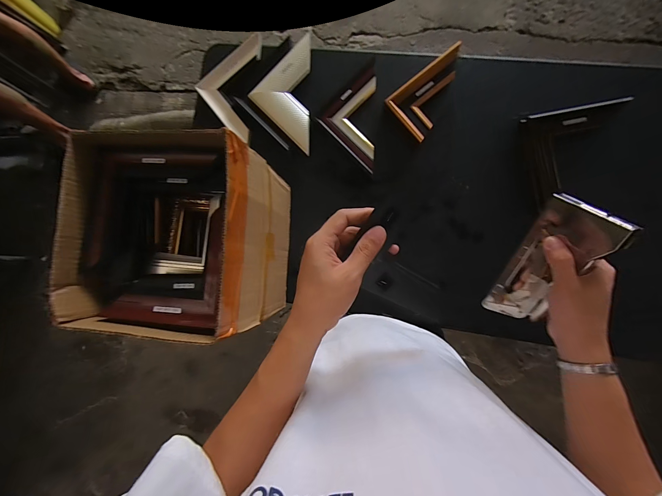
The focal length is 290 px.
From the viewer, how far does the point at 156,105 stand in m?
1.52

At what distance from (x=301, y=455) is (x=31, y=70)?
2.22m

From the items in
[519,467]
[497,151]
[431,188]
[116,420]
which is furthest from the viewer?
[116,420]

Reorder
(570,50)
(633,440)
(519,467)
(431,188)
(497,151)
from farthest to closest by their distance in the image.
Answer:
(570,50) → (497,151) → (431,188) → (633,440) → (519,467)

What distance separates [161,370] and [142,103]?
1.40 m

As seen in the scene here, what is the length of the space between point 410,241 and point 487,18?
4.522 feet

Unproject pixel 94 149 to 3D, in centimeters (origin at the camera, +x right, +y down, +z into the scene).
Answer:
(-35.1, -14.7, 42.6)

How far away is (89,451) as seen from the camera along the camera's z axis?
4.649 feet

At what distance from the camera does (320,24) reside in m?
1.45

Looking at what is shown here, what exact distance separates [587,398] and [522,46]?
1568mm

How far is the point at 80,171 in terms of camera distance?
422mm

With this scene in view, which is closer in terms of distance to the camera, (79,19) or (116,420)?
(116,420)

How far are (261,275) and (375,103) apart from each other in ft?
1.55

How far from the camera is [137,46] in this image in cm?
154.0

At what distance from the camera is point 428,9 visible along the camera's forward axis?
4.498ft

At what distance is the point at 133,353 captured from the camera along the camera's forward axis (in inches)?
55.91

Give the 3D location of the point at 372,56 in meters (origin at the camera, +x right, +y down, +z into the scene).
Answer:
(0.091, -0.420, 0.629)

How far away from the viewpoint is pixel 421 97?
2.031 ft

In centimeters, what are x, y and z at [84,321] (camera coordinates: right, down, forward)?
(-35.1, 10.4, 40.8)

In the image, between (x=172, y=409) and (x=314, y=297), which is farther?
(x=172, y=409)

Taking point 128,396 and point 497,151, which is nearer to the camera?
point 497,151

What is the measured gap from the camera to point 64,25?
5.185 feet

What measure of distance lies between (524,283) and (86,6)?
246.3cm
